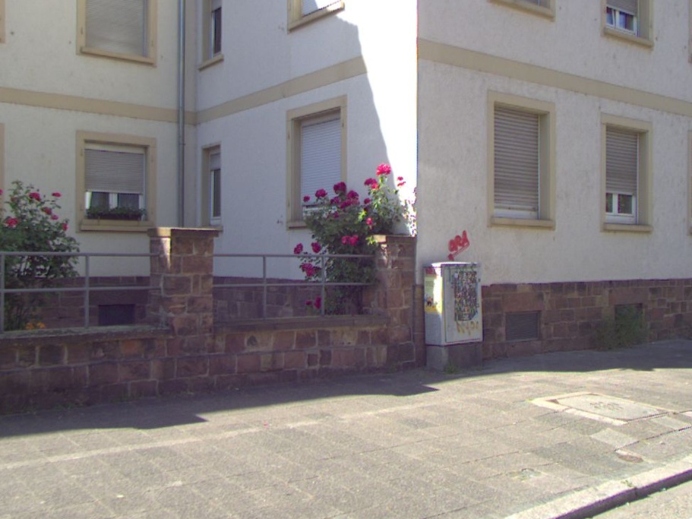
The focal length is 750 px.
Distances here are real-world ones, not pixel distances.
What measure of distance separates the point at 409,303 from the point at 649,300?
5.33 metres

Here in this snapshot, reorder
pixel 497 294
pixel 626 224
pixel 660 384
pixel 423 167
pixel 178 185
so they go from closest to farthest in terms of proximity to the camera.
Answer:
1. pixel 660 384
2. pixel 423 167
3. pixel 497 294
4. pixel 626 224
5. pixel 178 185

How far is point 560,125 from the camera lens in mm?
11448

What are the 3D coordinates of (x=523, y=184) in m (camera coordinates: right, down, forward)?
(2.56, -1.06, 11.16)

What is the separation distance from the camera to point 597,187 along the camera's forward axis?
1206cm

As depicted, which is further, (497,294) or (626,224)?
(626,224)

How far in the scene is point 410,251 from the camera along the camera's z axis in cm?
955

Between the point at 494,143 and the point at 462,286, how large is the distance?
2143mm

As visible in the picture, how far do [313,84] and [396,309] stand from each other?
3804 millimetres

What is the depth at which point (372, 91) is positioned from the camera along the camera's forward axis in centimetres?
1026

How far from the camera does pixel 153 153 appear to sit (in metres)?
13.7

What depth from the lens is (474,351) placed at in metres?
9.74

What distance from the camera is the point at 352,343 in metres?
8.94

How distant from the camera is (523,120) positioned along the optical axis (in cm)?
1120

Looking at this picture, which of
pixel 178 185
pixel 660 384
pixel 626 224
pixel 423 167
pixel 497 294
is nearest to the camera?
pixel 660 384

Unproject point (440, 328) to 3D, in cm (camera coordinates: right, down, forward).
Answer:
(115, 82, 942)

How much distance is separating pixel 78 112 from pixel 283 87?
12.4 ft

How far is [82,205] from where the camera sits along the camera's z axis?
12.8m

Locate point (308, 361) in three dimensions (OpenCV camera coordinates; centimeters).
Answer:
(-42, 109, 845)

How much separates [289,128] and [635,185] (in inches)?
232

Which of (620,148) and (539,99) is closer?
(539,99)

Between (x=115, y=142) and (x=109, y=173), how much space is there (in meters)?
0.55
